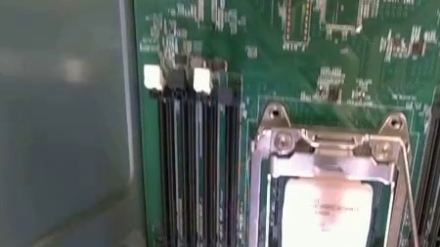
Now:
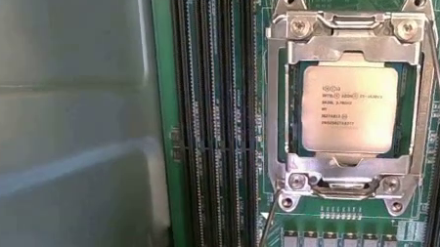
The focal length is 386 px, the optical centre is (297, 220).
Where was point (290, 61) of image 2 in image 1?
[273, 174]
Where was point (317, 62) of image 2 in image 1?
[298, 177]
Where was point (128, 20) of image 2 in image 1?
[116, 133]
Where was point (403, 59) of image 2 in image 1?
[379, 177]
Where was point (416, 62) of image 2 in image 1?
[390, 180]
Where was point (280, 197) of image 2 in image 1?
out of view
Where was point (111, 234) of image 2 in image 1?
out of view
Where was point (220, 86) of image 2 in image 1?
[204, 188]
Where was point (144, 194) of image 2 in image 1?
out of view
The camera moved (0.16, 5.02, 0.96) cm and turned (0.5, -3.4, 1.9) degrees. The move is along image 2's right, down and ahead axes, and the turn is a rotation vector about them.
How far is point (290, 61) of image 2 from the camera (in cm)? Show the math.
In image 1: (273, 174)
Lens distortion: small
Without the rotation = (273, 174) rotated by (-0.5, 3.4, -1.9) degrees = (294, 178)
Parallax in y = 178 - 61 = 117 px
Pixels from centre = 178 - 220 = -42 px
Depth = (focal length × move down - pixels from centre × move ahead) / parallax = (386 × 5.02 - (-42) × 0.96) / 117 = (1937.72 - (-40.32)) / 117 = 1978.04 / 117 = 16.9 cm
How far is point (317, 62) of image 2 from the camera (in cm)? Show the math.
In image 1: (298, 177)
Lens distortion: small
Without the rotation = (298, 177) rotated by (-0.5, 3.4, -1.9) degrees = (320, 180)
Parallax in y = 180 - 62 = 118 px
Pixels from centre = 180 - 220 = -40 px
Depth = (focal length × move down - pixels from centre × move ahead) / parallax = (386 × 5.02 - (-40) × 0.96) / 118 = (1937.72 - (-38.4)) / 118 = 1976.12 / 118 = 16.7 cm
